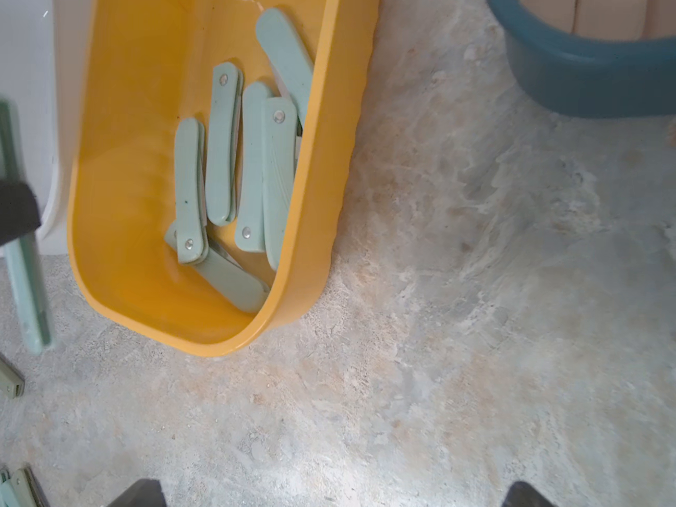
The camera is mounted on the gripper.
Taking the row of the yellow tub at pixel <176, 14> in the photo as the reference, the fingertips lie below it.
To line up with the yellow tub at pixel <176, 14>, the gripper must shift left.
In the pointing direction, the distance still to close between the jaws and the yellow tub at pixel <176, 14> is 231 millimeters.
